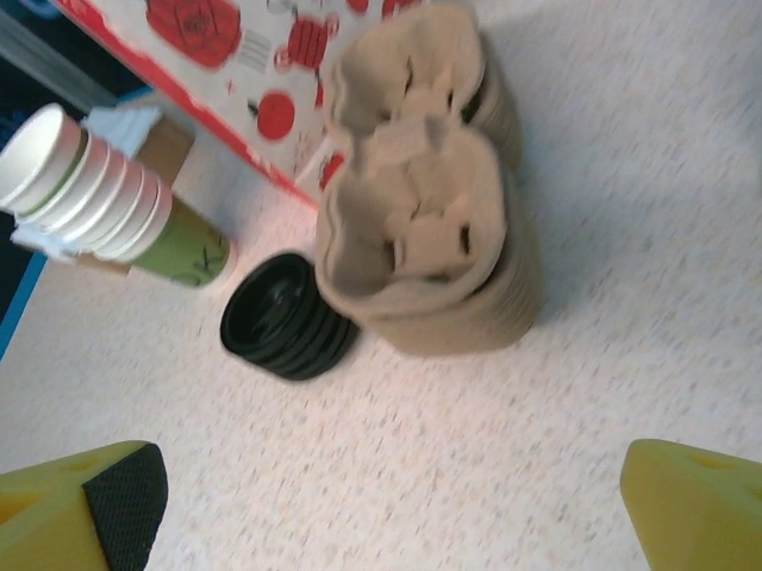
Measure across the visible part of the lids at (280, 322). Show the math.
Physical span ≈ 9.8 cm
Opposite edges: (247, 276), (318, 375)
Span in pixels = √((318 - 247)² + (375 - 276)²) = 122 px
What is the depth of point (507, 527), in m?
0.270
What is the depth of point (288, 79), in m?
0.351
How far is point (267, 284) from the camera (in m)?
0.369
